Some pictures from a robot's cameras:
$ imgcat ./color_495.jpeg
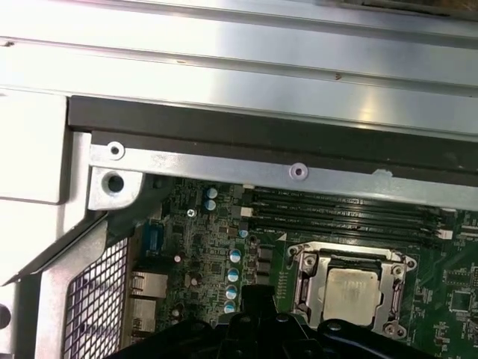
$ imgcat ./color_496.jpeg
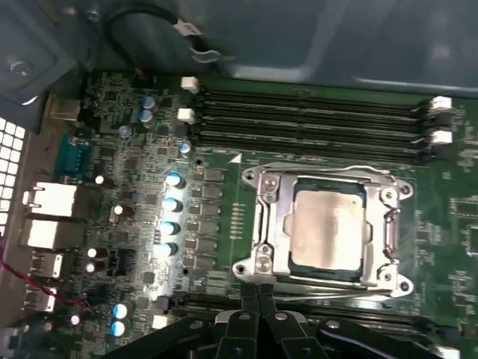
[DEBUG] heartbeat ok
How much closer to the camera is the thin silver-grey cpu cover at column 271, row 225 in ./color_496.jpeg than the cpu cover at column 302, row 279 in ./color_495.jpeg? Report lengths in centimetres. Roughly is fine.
6cm
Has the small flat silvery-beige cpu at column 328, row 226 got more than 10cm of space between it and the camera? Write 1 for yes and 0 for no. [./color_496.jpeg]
1
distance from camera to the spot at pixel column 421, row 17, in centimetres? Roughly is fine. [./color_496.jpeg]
About 13cm
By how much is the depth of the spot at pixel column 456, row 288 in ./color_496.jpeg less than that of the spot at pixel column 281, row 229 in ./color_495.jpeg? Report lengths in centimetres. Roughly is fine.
6cm
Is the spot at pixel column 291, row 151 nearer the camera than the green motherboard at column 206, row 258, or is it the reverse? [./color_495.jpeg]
The spot at pixel column 291, row 151
